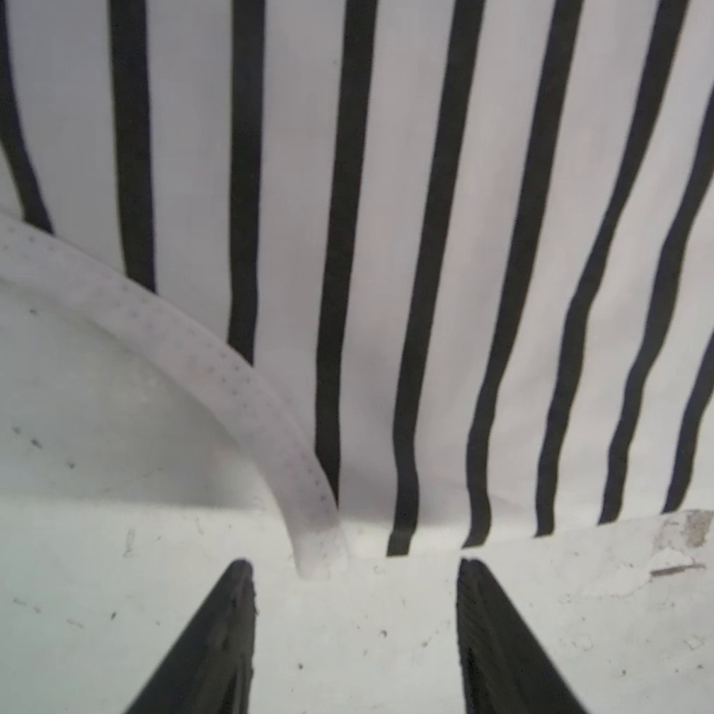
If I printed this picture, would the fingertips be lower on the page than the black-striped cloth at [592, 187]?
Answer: yes
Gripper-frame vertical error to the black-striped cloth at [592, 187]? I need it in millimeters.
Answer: 67 up
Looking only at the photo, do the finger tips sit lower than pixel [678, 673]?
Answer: no
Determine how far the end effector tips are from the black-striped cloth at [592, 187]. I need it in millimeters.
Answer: 89
